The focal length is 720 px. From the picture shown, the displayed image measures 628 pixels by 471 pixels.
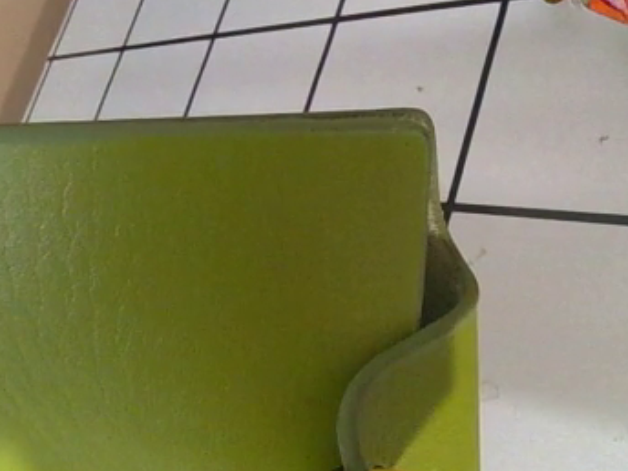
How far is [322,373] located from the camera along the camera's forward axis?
0.093 meters

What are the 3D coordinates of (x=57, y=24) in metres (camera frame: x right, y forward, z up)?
(-0.208, 0.597, 0.171)

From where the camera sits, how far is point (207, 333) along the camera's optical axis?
9.2 centimetres

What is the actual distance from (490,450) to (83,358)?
0.190 meters

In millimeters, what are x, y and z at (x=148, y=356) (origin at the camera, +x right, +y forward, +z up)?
(-21, 92, -15)

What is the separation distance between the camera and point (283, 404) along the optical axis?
9.3cm

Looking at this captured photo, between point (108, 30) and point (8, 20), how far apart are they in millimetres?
158

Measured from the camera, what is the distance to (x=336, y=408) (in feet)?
0.309

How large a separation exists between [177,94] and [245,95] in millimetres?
63

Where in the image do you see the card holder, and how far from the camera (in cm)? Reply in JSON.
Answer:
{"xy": [146, 298], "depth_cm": 9.1}

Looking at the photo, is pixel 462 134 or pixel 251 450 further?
pixel 462 134

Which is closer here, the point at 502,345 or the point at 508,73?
the point at 502,345

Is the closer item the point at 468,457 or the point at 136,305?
the point at 136,305

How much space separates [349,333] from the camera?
0.306 feet

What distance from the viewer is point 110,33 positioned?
534mm

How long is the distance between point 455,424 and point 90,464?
0.053 meters

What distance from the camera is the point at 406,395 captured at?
0.326ft

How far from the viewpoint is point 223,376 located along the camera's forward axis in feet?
0.304
